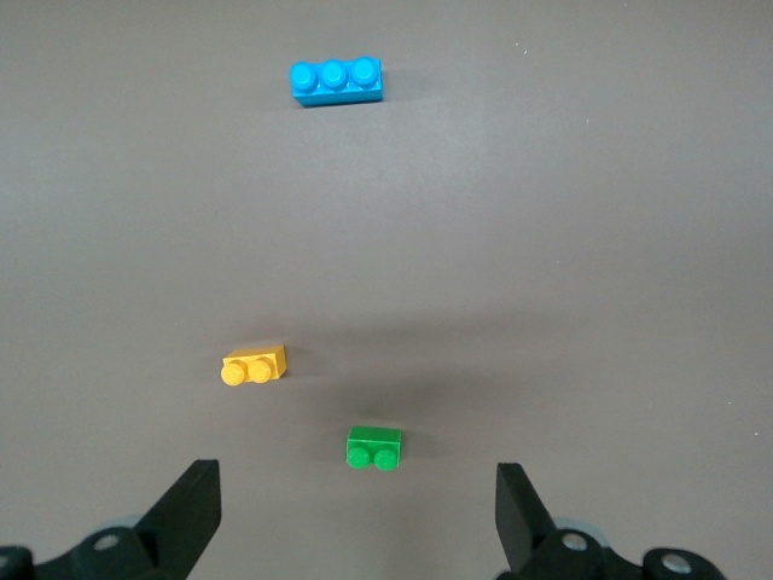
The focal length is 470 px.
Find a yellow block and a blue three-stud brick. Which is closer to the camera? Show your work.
Yellow block: at (248, 365), depth ~ 52.6 cm
Blue three-stud brick: at (333, 81), depth ~ 47.5 cm
Comparison: 47.5 < 52.6
Closer: blue three-stud brick
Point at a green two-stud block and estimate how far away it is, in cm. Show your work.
Pixel: (375, 446)
Edges: (346, 446), (399, 450)
Span in the image = sqrt((399 - 346)**2 + (450 - 446)**2) = 53 px
Physical span ~ 6.2 cm
Depth = focal length * physical span / span in the image = 470 * 6.2 / 53 = 55.0 cm
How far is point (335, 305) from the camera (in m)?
0.56
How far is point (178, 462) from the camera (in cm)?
59.9
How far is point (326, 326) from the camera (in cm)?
56.3
